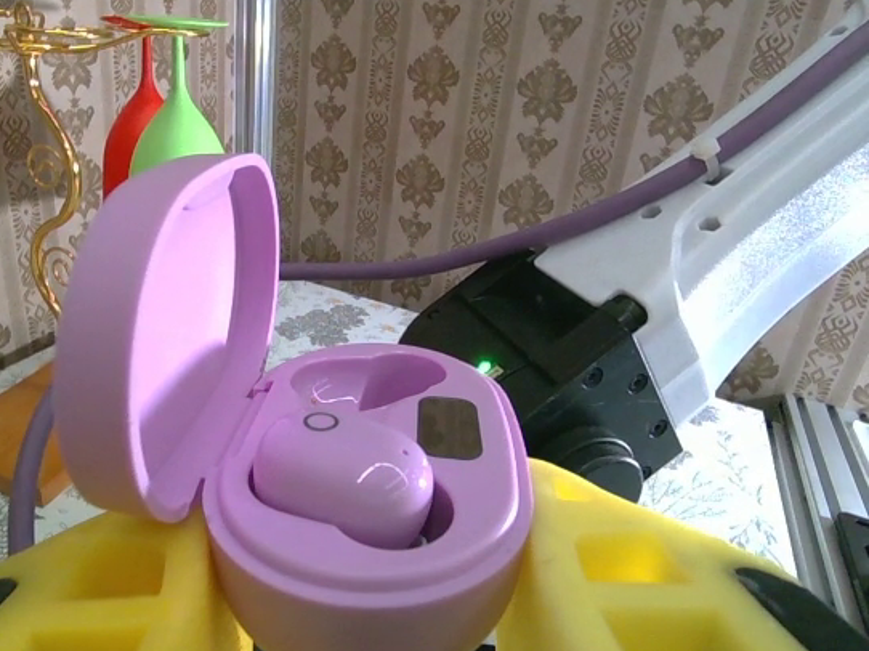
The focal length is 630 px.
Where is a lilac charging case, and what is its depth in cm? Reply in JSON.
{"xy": [380, 547], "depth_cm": 6.6}
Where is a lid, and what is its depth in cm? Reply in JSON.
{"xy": [164, 339], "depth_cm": 8.0}
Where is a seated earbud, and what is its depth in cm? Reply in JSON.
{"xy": [348, 475], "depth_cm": 6.7}
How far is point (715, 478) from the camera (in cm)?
55.8
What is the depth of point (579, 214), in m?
0.207
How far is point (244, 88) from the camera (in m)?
0.868
